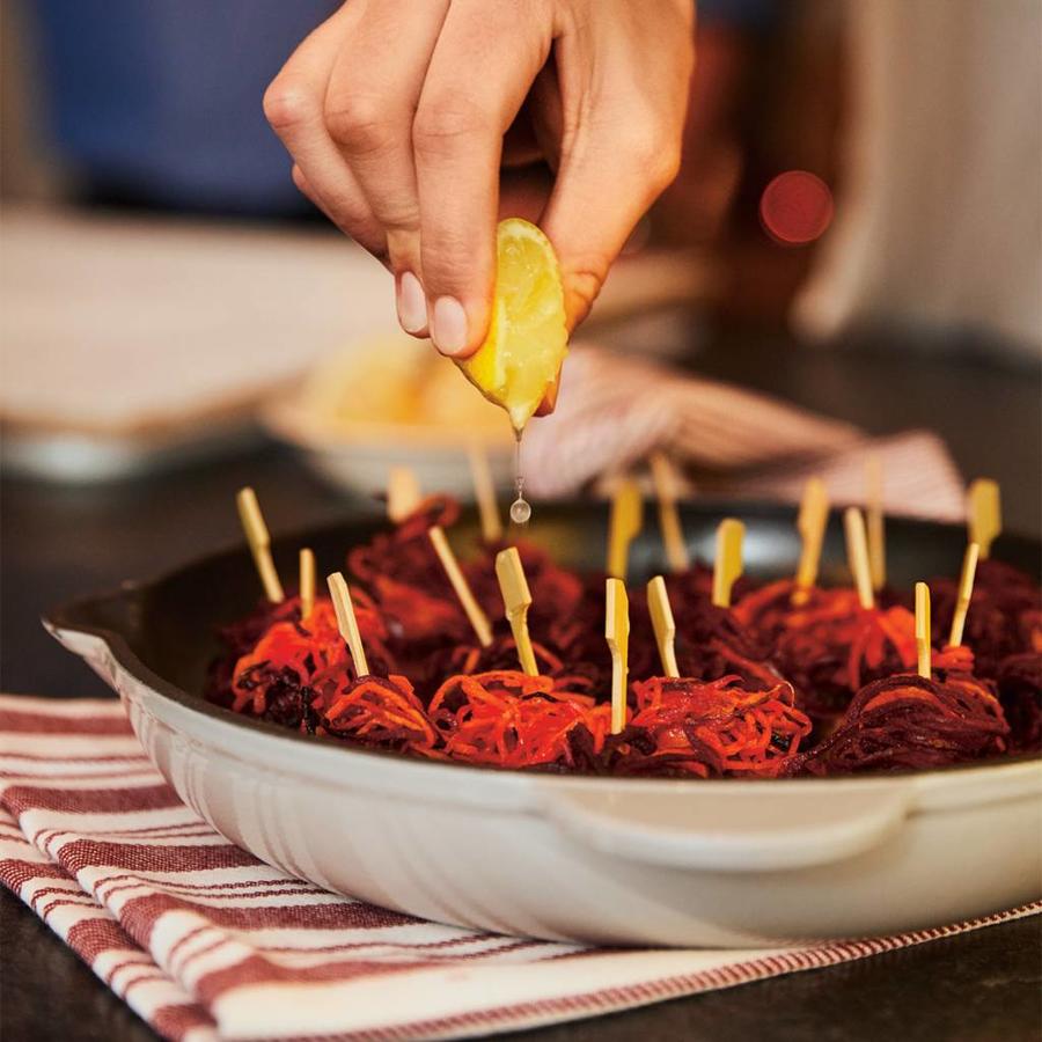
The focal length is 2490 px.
The longest side of the lemon wedge at (522, 324) is approximately 6.3cm.
From the wooden cocktail pick at (617, 648) to the lemon wedge at (522, 324) it is 10.8cm.
The true width of the wooden cocktail pick at (617, 648) is 0.6cm.
From the viewpoint of this photo, the lemon wedge at (522, 324) is 76.5cm away.
